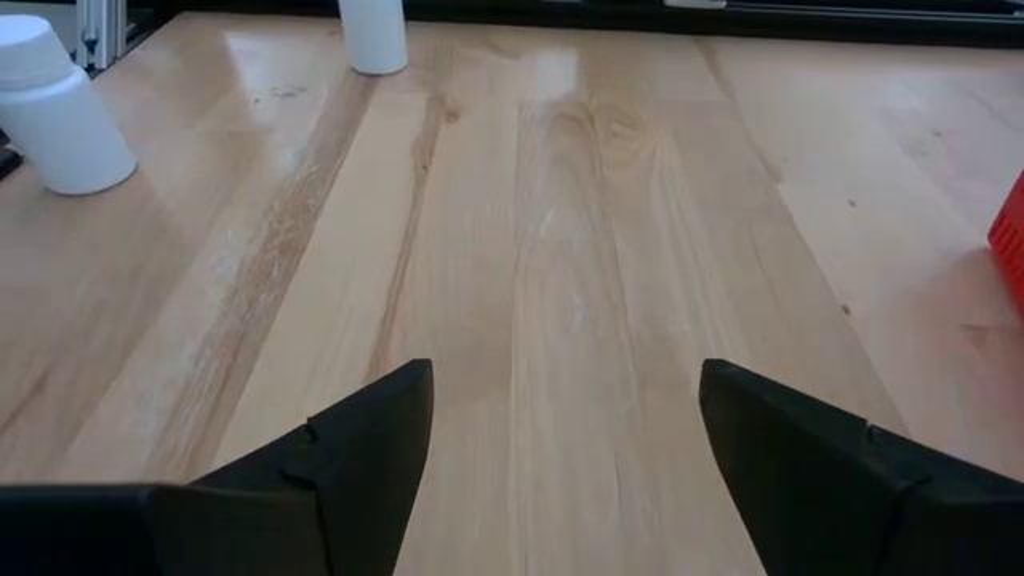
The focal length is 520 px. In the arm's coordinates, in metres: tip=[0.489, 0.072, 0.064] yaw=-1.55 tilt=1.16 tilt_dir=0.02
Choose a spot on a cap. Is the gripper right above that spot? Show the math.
Cap: at (37, 63)
Spot straight below the gripper: (545, 512)
Error right in the picture ≈ -0.213 m
Error up in the picture ≈ 0.156 m
Picture right, in the arm's axes = (cos(yaw), sin(yaw)) = (cos(-1.55), sin(-1.55)) = (0.021, -1.000)
Picture up, in the arm's axes = (-sin(yaw), cos(yaw)) = (1.000, 0.021)
Move = error right × picture right + error up × picture up = -0.213 × (0.021, -1.000) + 0.156 × (1.000, 0.021) = (0.152, 0.216) m
Target = tip + move = (0.489, 0.072) + (0.152, 0.216) = (0.641, 0.288) m
Length of the move = √(0.152² + 0.216²) = 0.264 m
Lined up (within 0.02 m)? 0.264 ≥ 0.02, so no
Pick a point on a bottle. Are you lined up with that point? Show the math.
Bottle: at (372, 48)
Spot straight below the gripper: (545, 512)
Error right in the picture ≈ -0.105 m
Error up in the picture ≈ 0.289 m
Picture right, in the arm's axes = (cos(yaw), sin(yaw)) = (cos(-1.55), sin(-1.55)) = (0.021, -1.000)
Picture up, in the arm's axes = (-sin(yaw), cos(yaw)) = (1.000, 0.021)
Move = error right × picture right + error up × picture up = -0.105 × (0.021, -1.000) + 0.289 × (1.000, 0.021) = (0.287, 0.111) m
Target = tip + move = (0.489, 0.072) + (0.287, 0.111) = (0.776, 0.183) m
Length of the move = √(0.287² + 0.111²) = 0.308 m
Lined up (within 0.02 m)? 0.308 ≥ 0.02, so no
